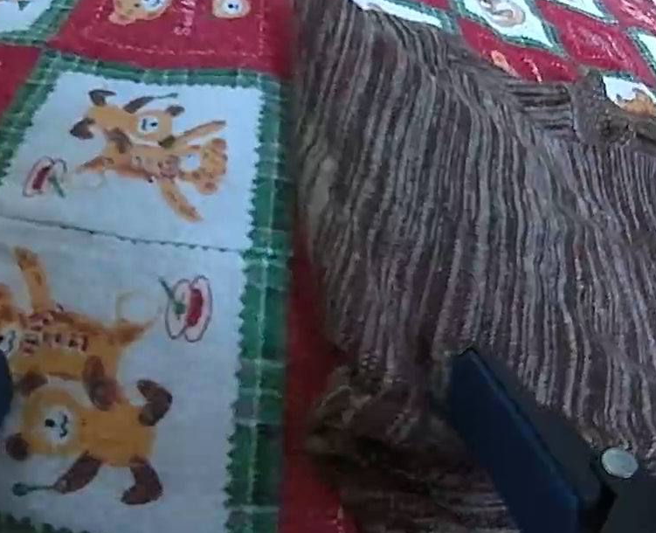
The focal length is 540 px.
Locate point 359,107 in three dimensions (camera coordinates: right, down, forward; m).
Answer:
(0.012, -0.054, 0.176)

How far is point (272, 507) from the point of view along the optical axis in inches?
4.11

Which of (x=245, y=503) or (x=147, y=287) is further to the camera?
(x=147, y=287)

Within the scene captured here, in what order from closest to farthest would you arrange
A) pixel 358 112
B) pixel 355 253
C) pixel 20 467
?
pixel 20 467 → pixel 355 253 → pixel 358 112

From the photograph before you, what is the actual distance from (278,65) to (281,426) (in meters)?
0.137

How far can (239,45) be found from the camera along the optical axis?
196 millimetres

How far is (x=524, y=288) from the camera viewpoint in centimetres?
15.0

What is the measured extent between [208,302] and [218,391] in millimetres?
23

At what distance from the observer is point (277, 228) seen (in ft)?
0.482

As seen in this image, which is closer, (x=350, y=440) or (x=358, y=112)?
(x=350, y=440)

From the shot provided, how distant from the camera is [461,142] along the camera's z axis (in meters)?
0.177

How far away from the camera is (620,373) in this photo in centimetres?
14.7

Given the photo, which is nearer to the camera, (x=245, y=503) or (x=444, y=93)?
(x=245, y=503)

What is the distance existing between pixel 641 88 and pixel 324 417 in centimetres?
32.7

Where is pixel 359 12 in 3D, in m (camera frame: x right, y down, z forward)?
(0.016, -0.106, 0.208)

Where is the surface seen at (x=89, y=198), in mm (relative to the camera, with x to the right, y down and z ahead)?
(-65, -18, 135)

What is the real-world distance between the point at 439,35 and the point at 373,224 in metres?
0.131

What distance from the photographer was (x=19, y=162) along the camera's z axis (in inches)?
5.28

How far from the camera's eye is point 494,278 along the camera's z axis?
148mm

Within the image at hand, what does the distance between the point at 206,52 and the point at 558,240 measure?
146 millimetres

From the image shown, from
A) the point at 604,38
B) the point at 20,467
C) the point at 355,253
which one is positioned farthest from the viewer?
the point at 604,38

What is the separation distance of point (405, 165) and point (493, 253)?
39 mm

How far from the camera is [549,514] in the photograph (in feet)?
0.246
